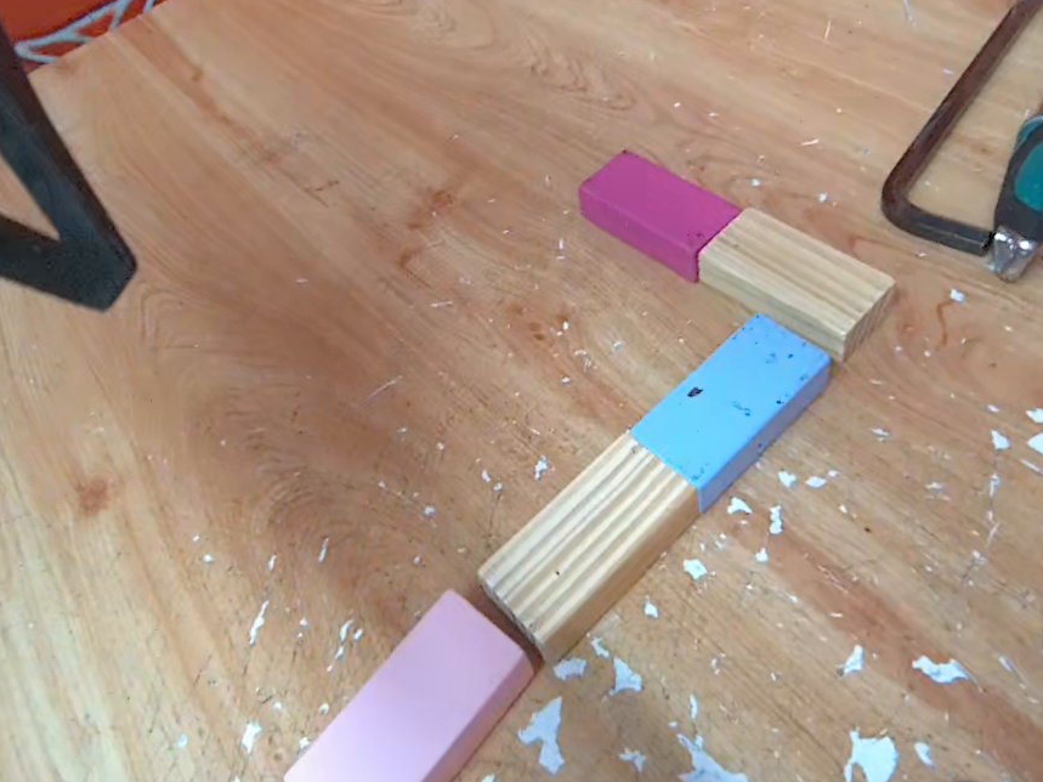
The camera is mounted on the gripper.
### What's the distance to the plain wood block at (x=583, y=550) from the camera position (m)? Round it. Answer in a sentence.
The plain wood block at (x=583, y=550) lies at roughly 0.23 meters from the camera.

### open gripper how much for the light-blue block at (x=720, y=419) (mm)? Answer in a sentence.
Width-wise, the light-blue block at (x=720, y=419) comes in at 31 millimeters.

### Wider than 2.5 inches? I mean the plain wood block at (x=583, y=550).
nope

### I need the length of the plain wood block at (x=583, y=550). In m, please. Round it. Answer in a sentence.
Taking its longest dimension, the plain wood block at (x=583, y=550) measures about 0.06 meters.

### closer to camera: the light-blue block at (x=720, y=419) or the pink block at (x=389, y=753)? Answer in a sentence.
Of the light-blue block at (x=720, y=419) and the pink block at (x=389, y=753), the camera is closer to the pink block.

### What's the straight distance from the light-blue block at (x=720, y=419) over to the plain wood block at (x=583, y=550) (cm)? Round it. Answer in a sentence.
In the real scene, the light-blue block at (x=720, y=419) and the plain wood block at (x=583, y=550) are separated by 6 centimeters, point to point.

